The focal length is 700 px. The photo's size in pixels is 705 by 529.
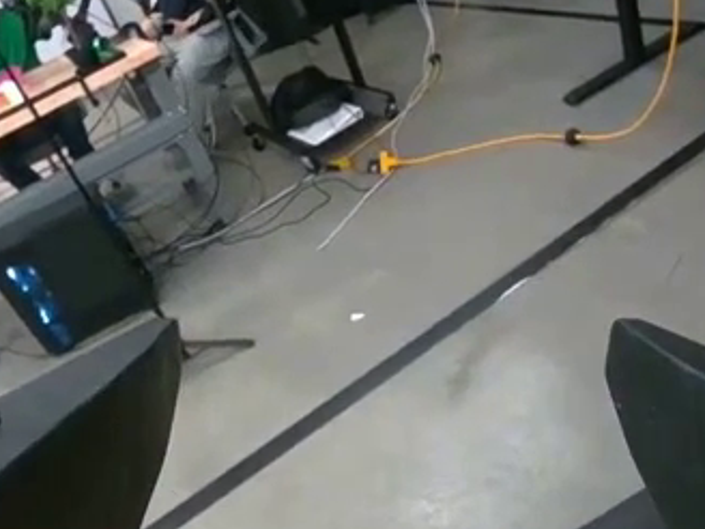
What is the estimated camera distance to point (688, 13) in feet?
10.447

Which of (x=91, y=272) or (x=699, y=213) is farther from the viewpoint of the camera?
(x=91, y=272)

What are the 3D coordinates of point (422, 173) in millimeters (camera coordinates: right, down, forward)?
(278, -370, 2807)

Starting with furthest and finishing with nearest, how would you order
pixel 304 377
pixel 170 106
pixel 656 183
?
pixel 170 106, pixel 656 183, pixel 304 377

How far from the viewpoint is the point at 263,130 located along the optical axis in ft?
11.260

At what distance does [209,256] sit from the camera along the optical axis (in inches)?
111.39

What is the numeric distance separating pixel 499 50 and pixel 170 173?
1763mm

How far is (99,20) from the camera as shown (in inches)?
111.98

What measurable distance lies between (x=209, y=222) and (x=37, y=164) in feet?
2.432

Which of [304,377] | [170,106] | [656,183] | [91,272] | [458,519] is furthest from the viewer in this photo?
[170,106]

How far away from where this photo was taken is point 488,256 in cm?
224.6

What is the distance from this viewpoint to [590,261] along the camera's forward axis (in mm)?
2075

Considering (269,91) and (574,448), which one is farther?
(269,91)

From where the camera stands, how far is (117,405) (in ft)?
0.250

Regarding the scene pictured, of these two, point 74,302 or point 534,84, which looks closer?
point 74,302

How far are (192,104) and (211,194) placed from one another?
40.2 centimetres

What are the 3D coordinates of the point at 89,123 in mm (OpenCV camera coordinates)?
(-1111, -594, 2878)

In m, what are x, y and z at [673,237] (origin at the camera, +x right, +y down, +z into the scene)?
(0.933, -0.080, 2.042)

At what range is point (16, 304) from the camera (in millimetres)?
2451

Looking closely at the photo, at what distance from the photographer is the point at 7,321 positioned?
9.286ft

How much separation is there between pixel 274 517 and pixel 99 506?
1745mm

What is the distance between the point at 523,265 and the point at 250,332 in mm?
912

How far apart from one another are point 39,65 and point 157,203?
0.837 m
